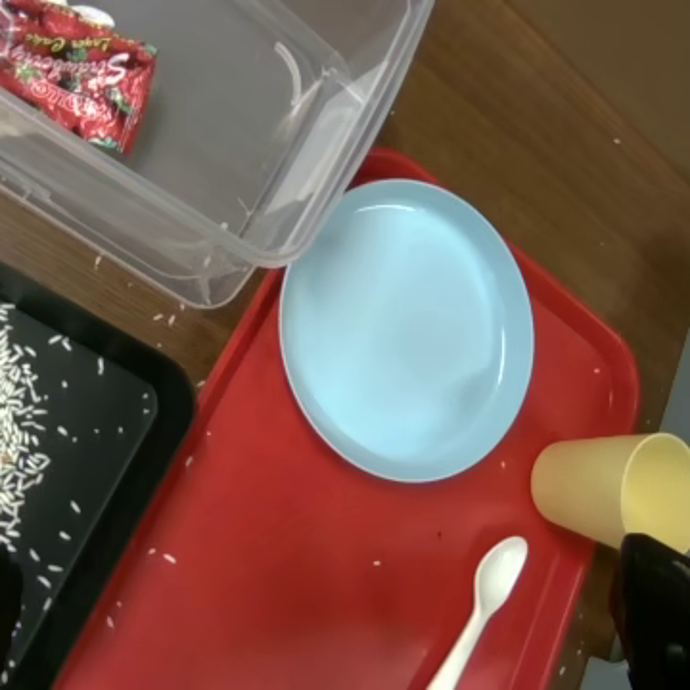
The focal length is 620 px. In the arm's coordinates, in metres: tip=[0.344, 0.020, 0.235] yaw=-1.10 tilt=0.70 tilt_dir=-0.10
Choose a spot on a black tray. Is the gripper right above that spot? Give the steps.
Black tray: at (108, 468)
Spot straight below the gripper: (111, 463)
Offset right in the image ≈ -0.001 m
Offset up in the image ≈ -0.003 m
Image right, in the arm's axes = (cos(yaw), sin(yaw)) = (cos(-1.10), sin(-1.10)) = (0.454, -0.891)
Image up, in the arm's axes = (-sin(yaw), cos(yaw)) = (0.891, 0.454)
Move = offset right · image right + offset up · image up = -0.001 · (0.454, -0.891) + (-0.003) · (0.891, 0.454) = (-0.003, 0.000) m
New position = tip + move = (0.344, 0.020) + (-0.003, 0.000) = (0.341, 0.020) m
Length of the move = √((-0.003)² + 0.000²) = 0.003 m
Lined up (within 0.02 m)? 0.003 < 0.02, so yes
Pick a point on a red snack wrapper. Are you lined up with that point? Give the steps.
Red snack wrapper: at (73, 68)
Spot straight below the gripper: (111, 463)
Offset right in the image ≈ -0.030 m
Offset up in the image ≈ 0.188 m
Image right, in the arm's axes = (cos(yaw), sin(yaw)) = (cos(-1.10), sin(-1.10)) = (0.454, -0.891)
Image up, in the arm's axes = (-sin(yaw), cos(yaw)) = (0.891, 0.454)
Move = offset right · image right + offset up · image up = -0.030 · (0.454, -0.891) + 0.188 · (0.891, 0.454) = (0.154, 0.112) m
New position = tip + move = (0.344, 0.020) + (0.154, 0.112) = (0.498, 0.132) m
Length of the move = √(0.154² + 0.112²) = 0.190 m
Lined up (within 0.02 m)? 0.190 ≥ 0.02, so no
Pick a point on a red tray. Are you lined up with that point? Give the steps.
Red tray: at (290, 585)
Spot straight below the gripper: (111, 463)
Offset right in the image ≈ 0.101 m
Offset up in the image ≈ -0.070 m
Image right, in the arm's axes = (cos(yaw), sin(yaw)) = (cos(-1.10), sin(-1.10)) = (0.454, -0.891)
Image up, in the arm's axes = (-sin(yaw), cos(yaw)) = (0.891, 0.454)
Move = offset right · image right + offset up · image up = 0.101 · (0.454, -0.891) + (-0.070) · (0.891, 0.454) = (-0.017, -0.122) m
New position = tip + move = (0.344, 0.020) + (-0.017, -0.122) = (0.327, -0.102) m
Length of the move = √((-0.017)² + (-0.122)²) = 0.123 m
Lined up (within 0.02 m)? 0.123 ≥ 0.02, so no
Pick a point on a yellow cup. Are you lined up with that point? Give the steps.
Yellow cup: at (618, 482)
Spot straight below the gripper: (111, 463)
Offset right in the image ≈ 0.272 m
Offset up in the image ≈ -0.012 m
Image right, in the arm's axes = (cos(yaw), sin(yaw)) = (cos(-1.10), sin(-1.10)) = (0.454, -0.891)
Image up, in the arm's axes = (-sin(yaw), cos(yaw)) = (0.891, 0.454)
Move = offset right · image right + offset up · image up = 0.272 · (0.454, -0.891) + (-0.012) · (0.891, 0.454) = (0.113, -0.248) m
New position = tip + move = (0.344, 0.020) + (0.113, -0.248) = (0.457, -0.228) m
Length of the move = √(0.113² + (-0.248)²) = 0.273 m
Lined up (within 0.02 m)? 0.273 ≥ 0.02, so no
